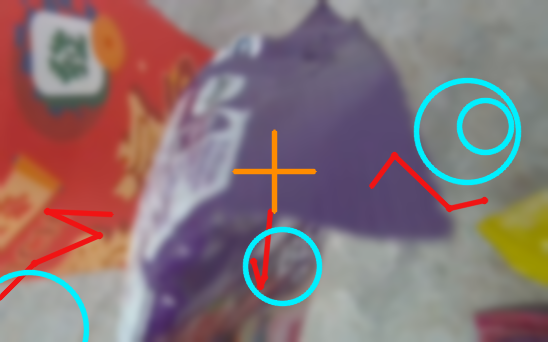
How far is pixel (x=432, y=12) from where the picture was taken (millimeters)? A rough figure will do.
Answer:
346 mm.
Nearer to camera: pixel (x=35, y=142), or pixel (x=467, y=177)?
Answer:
Pixel (x=35, y=142).
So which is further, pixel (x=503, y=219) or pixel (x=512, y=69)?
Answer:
Pixel (x=512, y=69).
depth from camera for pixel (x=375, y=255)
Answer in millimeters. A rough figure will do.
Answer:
317 mm.
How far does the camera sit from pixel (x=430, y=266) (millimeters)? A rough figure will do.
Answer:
304 mm.
